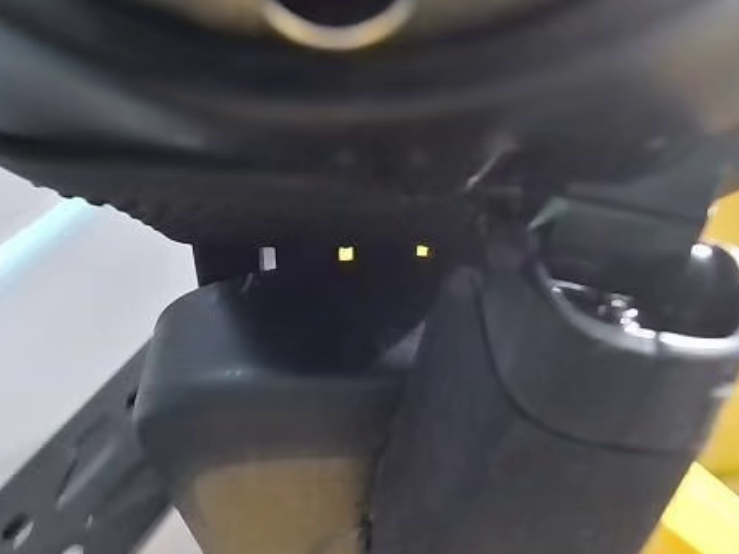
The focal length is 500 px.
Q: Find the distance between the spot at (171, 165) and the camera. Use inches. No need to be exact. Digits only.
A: 2
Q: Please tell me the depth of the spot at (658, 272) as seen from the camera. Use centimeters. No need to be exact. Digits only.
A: 6
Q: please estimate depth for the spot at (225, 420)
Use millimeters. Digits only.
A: 78
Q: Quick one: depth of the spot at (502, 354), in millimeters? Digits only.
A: 61
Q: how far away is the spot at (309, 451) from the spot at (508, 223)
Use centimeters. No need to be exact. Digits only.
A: 5
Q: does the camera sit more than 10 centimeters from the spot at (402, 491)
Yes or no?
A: No.
